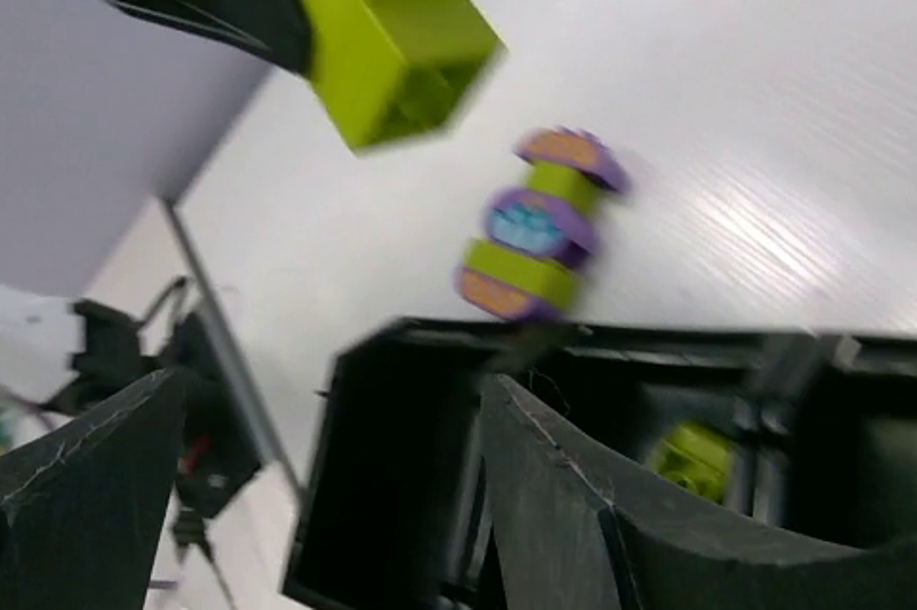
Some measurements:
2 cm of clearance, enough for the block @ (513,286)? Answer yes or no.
no
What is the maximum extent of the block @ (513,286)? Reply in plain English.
The real-world length of the block @ (513,286) comes to approximately 6.7 cm.
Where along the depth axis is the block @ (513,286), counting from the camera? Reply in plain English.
The depth of the block @ (513,286) is 43.3 cm.
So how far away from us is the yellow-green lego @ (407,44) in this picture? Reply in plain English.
The scene depth at the yellow-green lego @ (407,44) is 16.2 cm.
